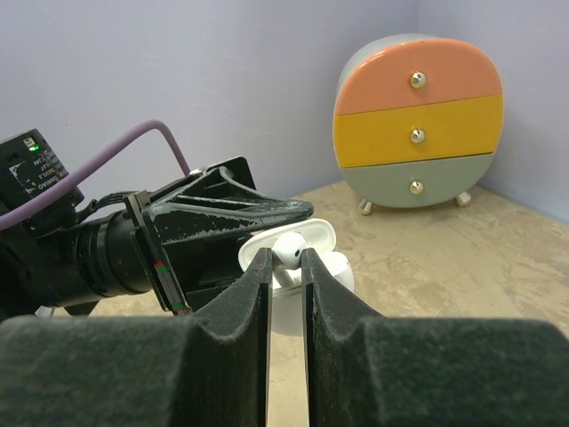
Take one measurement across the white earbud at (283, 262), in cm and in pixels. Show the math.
Physical span ≈ 2.2 cm
Endpoints: (278, 280), (294, 232)
Span in pixels = √((294 - 278)² + (280 - 232)²) = 51 px
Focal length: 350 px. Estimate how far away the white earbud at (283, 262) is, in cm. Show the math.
Depth = focal length · physical span / span in pixels = 350 · 2.2 / 51 = 15.1 cm
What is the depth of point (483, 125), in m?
0.47
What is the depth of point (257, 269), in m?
0.11
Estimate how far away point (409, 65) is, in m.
0.45
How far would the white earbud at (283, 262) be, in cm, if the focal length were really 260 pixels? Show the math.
Depth = focal length · physical span / span in pixels = 260 · 2.2 / 51 = 11.2 cm
